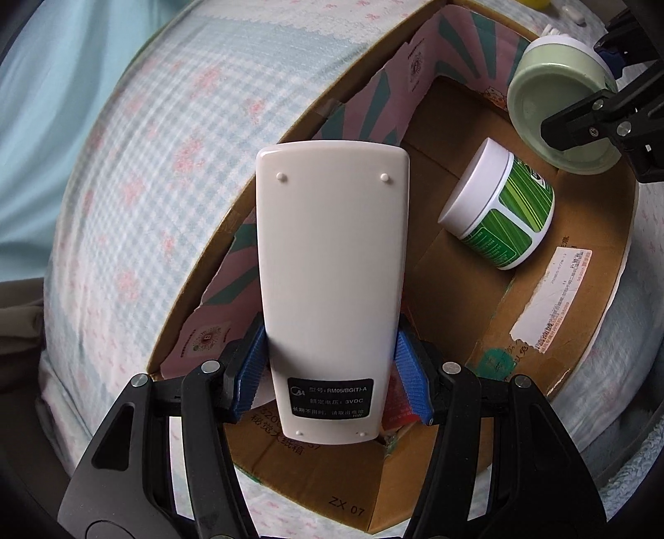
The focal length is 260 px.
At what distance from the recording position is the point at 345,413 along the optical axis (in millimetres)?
109

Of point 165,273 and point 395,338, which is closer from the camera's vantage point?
point 395,338

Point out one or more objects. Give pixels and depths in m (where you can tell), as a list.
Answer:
- white remote control (332, 265): 0.095 m
- open cardboard box (589, 324)
- green-striped white jar (498, 212): 0.114 m

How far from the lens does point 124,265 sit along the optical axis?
0.254 m

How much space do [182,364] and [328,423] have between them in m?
0.096

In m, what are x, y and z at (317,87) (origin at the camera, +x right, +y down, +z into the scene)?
(-0.013, -0.159, 0.200)

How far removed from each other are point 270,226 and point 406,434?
18.0 cm

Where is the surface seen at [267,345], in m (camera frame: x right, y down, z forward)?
(-0.028, 0.038, 0.105)

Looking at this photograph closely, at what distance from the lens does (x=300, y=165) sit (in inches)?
3.42

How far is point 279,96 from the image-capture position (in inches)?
8.21

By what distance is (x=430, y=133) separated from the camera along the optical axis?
0.172 m

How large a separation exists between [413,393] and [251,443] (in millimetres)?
111

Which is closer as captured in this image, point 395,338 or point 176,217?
point 395,338

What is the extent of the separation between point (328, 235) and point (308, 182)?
0.020 m

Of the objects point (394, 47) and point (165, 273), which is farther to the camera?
point (165, 273)

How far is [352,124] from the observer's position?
0.398 feet

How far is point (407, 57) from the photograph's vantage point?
114 mm

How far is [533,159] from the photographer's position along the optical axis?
149mm
